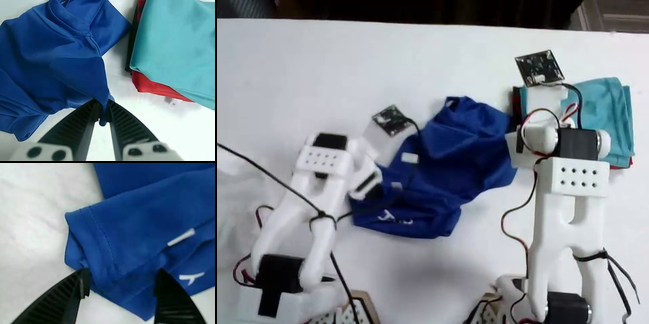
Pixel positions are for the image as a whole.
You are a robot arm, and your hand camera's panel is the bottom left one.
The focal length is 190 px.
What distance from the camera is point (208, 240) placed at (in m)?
0.148

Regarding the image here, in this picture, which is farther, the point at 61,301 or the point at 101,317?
the point at 101,317

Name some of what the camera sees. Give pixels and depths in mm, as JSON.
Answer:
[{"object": "blue shirt", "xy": [153, 229], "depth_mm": 146}]

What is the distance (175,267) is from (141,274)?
0.027 meters

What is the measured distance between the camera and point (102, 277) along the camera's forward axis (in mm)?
154

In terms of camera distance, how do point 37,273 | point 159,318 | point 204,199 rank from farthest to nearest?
point 37,273 → point 204,199 → point 159,318

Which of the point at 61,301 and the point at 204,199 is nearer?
the point at 61,301

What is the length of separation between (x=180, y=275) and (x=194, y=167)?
81 millimetres

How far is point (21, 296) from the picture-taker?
17.7cm

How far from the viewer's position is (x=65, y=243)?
0.527 ft

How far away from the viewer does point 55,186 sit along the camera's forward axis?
0.149m

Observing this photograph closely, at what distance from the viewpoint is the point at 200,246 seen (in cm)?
15.1

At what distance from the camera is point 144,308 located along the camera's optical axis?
16.4cm

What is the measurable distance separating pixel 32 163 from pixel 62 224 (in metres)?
0.051

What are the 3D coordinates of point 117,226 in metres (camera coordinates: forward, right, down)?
(0.147, 0.007, -0.013)

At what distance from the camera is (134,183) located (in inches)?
5.67

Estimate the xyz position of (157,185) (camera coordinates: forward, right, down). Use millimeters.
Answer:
(138, 35, -41)

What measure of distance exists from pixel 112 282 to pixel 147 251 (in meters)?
0.038
